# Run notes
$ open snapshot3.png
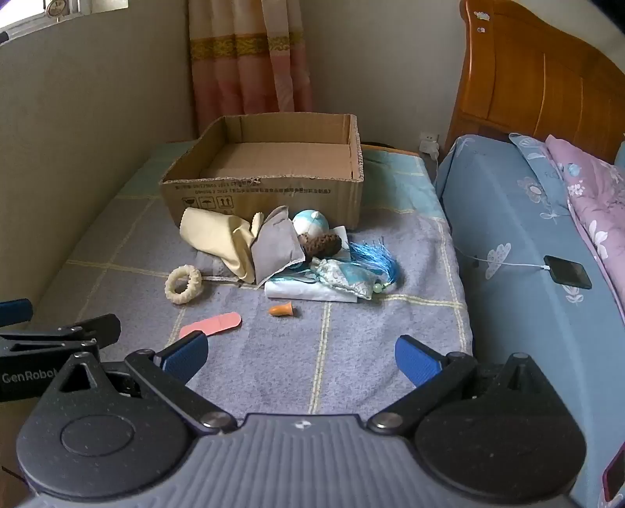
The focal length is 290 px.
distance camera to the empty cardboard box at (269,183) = 324 millimeters
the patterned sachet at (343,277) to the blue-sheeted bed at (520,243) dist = 573 millimeters
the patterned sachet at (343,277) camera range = 289 millimeters
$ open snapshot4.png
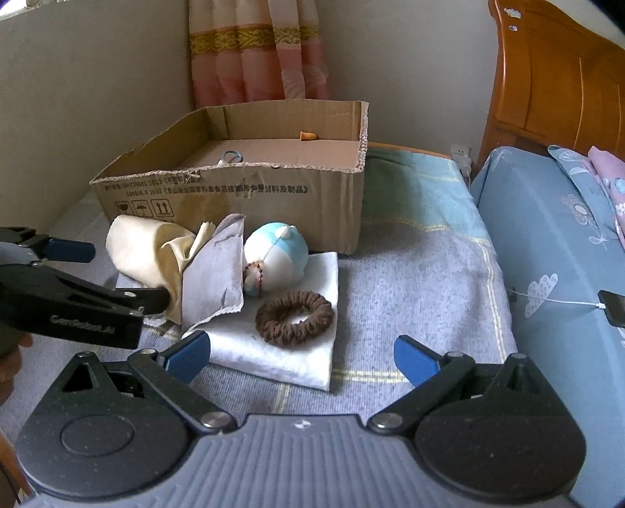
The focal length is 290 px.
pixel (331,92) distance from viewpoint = 946 millimeters
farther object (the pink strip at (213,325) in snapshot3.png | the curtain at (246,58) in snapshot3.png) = the curtain
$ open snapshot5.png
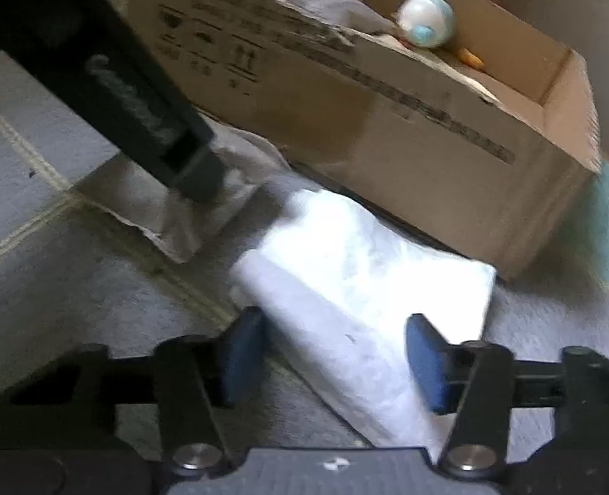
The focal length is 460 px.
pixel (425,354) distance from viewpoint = 111 millimeters
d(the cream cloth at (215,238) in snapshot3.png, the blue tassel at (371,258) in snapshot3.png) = 182 millimeters
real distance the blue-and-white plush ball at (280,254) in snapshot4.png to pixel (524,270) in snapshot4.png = 675 millimeters
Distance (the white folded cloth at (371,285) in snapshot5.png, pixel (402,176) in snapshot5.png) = 52 millimeters
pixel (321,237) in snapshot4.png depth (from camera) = 223 millimeters
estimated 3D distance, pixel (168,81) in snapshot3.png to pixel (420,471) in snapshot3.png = 838 millimeters
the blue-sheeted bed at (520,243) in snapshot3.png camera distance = 569 millimeters
